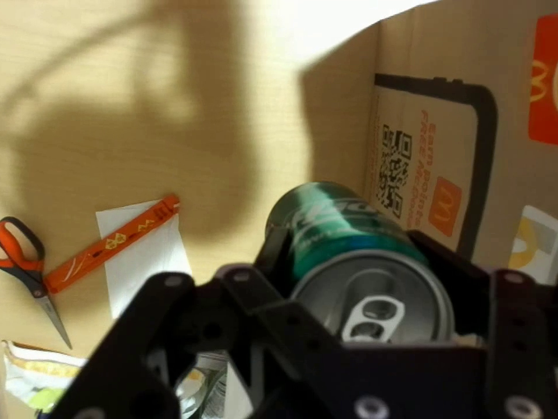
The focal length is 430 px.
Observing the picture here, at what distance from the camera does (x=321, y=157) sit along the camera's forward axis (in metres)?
0.53

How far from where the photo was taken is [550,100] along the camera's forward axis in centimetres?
21.2

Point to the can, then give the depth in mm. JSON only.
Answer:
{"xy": [353, 224], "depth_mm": 139}

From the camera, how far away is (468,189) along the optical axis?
0.29 meters

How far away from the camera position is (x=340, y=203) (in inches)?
6.22

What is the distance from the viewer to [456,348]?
0.10m

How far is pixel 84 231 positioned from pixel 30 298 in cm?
13.0

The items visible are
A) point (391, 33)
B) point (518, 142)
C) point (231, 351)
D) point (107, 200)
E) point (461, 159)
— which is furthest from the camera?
point (107, 200)

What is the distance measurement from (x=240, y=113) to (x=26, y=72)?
243mm

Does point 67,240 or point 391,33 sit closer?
point 391,33

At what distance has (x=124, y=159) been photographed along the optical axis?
512mm

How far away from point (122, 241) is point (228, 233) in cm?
13.6

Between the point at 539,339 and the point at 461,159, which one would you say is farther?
the point at 461,159

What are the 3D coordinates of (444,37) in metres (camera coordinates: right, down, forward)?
(0.121, -0.126, 0.315)

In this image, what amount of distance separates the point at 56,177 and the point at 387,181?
39.1 centimetres

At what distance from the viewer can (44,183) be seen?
1.697 feet

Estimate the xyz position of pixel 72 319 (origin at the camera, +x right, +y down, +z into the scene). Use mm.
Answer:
(-285, 152, 583)

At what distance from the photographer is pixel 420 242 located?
15.0cm
